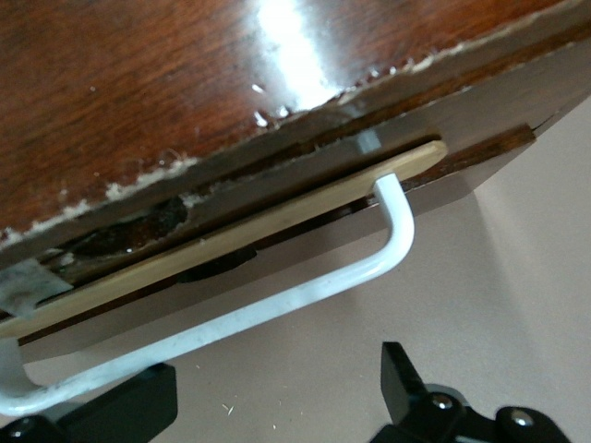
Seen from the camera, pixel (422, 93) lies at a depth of 0.082 m.
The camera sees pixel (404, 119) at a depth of 0.089 m.
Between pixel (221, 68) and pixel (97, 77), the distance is 0.028 m.
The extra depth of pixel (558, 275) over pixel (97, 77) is 0.179 m.
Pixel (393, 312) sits 0.264 m from the camera.
